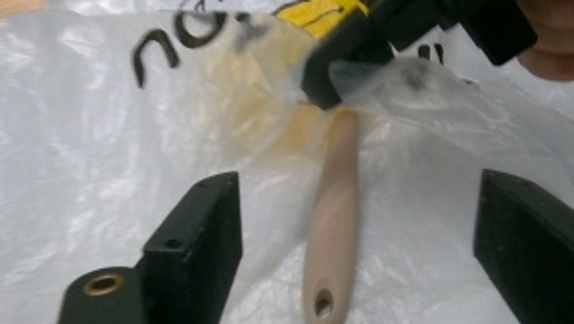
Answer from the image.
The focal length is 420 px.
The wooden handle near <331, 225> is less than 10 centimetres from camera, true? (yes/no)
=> no
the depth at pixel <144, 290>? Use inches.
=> It's roughly 2.7 inches from the lens.
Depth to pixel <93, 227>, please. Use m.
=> Pixel <93, 227> sits about 0.215 metres away.
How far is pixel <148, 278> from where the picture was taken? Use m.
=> It's roughly 0.071 metres from the lens.
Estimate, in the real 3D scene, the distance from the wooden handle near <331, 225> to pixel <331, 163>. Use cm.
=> ~4.2 centimetres
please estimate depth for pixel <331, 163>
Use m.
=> That's 0.234 metres.
